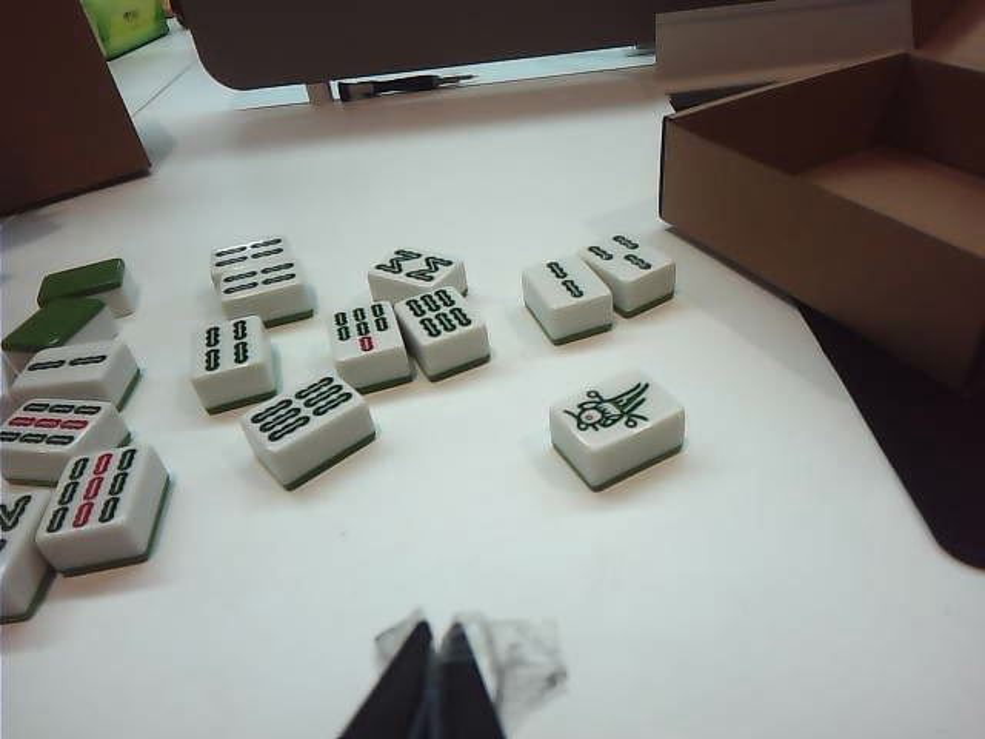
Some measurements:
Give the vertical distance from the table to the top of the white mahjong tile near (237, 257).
approx. 23 mm

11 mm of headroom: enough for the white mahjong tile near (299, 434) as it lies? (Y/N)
N

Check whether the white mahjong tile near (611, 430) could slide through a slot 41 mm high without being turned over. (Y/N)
Y

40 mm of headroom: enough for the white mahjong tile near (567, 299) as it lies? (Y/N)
Y

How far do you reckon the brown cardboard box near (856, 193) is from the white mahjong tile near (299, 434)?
approx. 352 mm

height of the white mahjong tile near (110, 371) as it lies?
approx. 23 mm

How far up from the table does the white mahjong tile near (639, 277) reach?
approx. 22 mm

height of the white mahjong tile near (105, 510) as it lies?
approx. 23 mm

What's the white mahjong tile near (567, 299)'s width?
approx. 39 mm

